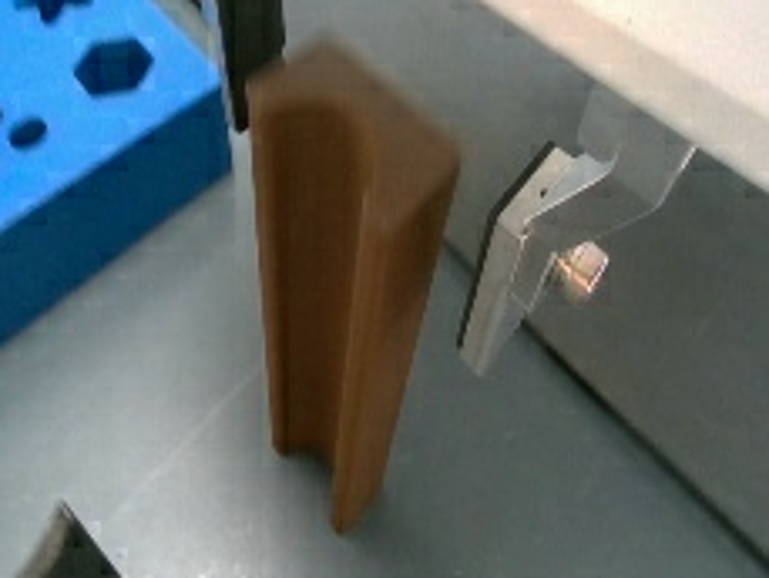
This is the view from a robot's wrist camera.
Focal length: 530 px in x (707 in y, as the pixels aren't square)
Would pulling the block @ 62,115 to the right bring it closer to the centre of the photo?
Answer: yes
Is it true that the block @ 62,115 is anywhere but the right half of the image?
Answer: yes
